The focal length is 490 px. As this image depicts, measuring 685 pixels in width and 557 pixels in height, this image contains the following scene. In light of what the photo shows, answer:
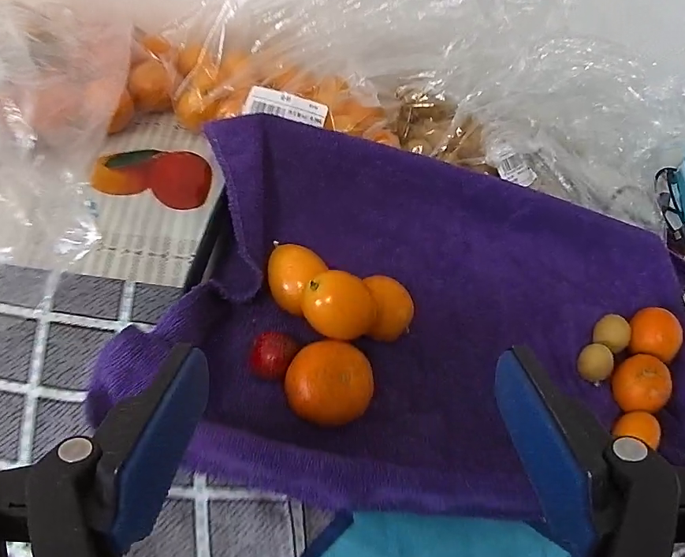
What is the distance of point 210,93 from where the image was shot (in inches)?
12.15

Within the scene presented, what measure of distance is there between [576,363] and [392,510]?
151 millimetres

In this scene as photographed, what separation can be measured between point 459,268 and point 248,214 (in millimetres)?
137

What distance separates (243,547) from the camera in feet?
0.60

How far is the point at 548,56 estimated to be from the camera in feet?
1.11

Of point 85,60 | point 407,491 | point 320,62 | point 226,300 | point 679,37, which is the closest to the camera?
point 407,491

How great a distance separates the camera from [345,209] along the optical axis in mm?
307

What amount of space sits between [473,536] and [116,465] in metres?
0.20

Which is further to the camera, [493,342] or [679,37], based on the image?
[679,37]

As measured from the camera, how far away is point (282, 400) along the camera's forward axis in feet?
0.73

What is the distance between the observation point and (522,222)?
1.076 ft

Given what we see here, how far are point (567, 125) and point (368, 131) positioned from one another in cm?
19.0

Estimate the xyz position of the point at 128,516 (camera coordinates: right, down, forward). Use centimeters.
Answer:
(-3.3, 3.8, 6.4)

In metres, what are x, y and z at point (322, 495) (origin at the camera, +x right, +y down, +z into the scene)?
(-0.009, 0.092, 0.191)

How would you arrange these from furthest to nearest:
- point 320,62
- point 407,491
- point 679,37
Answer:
point 679,37 → point 320,62 → point 407,491

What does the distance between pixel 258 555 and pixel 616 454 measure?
16.4 cm

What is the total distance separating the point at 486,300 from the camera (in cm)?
29.2

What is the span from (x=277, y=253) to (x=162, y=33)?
20.6 cm

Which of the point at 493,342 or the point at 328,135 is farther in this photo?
the point at 328,135

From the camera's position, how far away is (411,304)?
25.1 centimetres

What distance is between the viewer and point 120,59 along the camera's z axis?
27.2 cm

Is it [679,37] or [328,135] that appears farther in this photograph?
[679,37]

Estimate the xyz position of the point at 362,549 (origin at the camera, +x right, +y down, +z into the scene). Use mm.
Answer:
(9, 123, 195)
